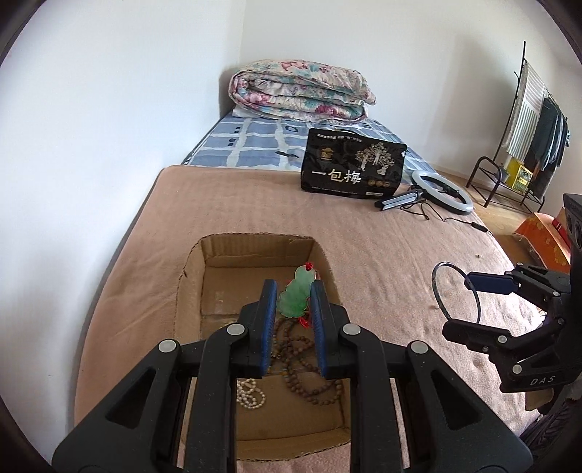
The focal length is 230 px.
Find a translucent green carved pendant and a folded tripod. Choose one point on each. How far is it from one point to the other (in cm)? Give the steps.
Translucent green carved pendant: at (297, 296), depth ≈ 12.0 cm
Folded tripod: at (401, 199), depth ≈ 51.3 cm
Gap across the image ≈ 29.4 cm
Depth gap = 51.3 - 12.0 = 39.3 cm
Distance = √(gap across the image² + depth gap²) = √(29.4² + 39.3²) = 49.1 cm
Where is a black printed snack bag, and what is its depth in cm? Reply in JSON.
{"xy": [353, 167], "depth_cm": 47.0}
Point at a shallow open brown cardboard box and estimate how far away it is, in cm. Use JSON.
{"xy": [255, 245], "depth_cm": 30.4}
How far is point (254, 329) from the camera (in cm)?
8.1
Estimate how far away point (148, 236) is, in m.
0.34
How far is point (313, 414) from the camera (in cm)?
18.1
